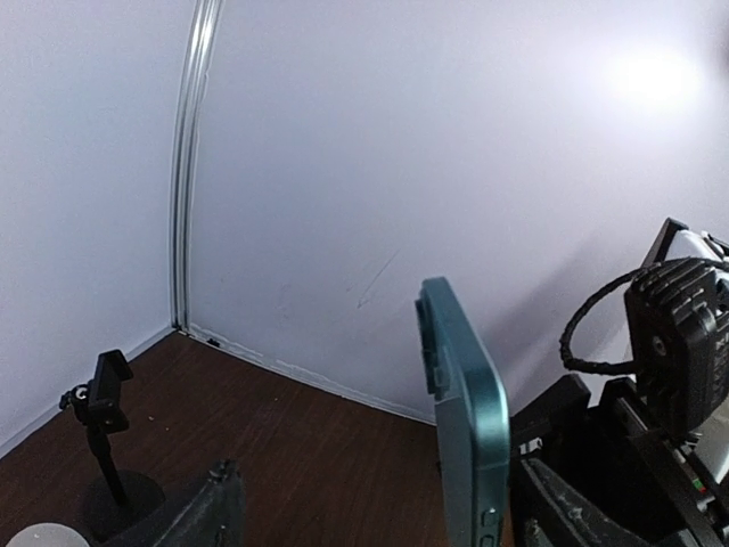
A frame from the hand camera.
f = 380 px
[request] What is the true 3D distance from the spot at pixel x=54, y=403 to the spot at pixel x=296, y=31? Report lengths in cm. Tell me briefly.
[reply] Close to 72.1cm.
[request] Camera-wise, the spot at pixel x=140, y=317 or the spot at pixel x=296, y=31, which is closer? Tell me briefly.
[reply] Looks like the spot at pixel x=296, y=31.
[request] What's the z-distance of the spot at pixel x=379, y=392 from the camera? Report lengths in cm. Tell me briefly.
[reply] Around 71.1cm.
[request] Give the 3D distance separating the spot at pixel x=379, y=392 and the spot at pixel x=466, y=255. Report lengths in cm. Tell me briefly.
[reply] Roughly 30.9cm.
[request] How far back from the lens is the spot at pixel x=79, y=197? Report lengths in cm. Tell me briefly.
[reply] Roughly 44.6cm.
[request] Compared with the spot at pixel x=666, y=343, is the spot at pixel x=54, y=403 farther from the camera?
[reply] Yes
